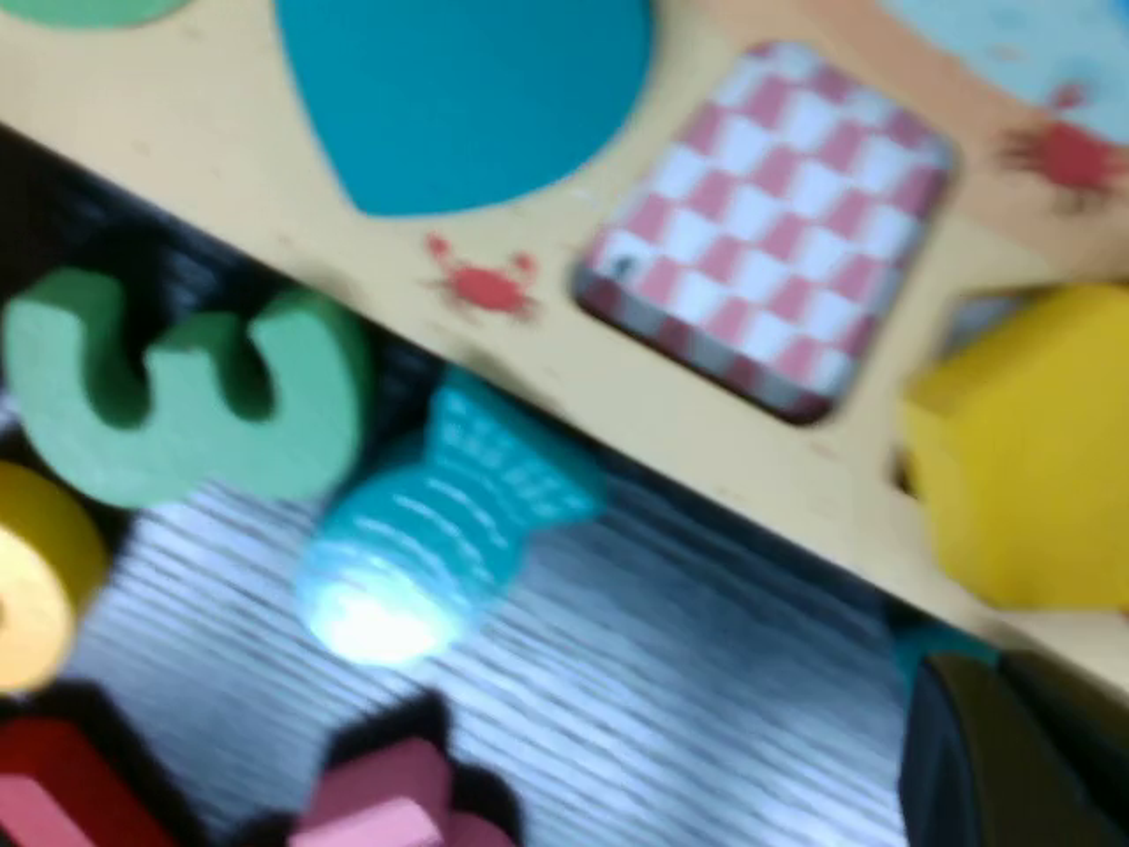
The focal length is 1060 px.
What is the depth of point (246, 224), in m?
0.117
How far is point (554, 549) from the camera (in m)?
0.141
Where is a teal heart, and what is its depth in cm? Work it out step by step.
Pixel: (448, 104)
Edge pixels: (307, 107), (632, 107)
Span in pixels = 632 − 307 = 325 px
Actual span ≈ 3.2 cm
Distance = focal length × actual span / span in pixels = 1060 × 3.2 / 325 = 10.4 cm
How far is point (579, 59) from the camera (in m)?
0.102
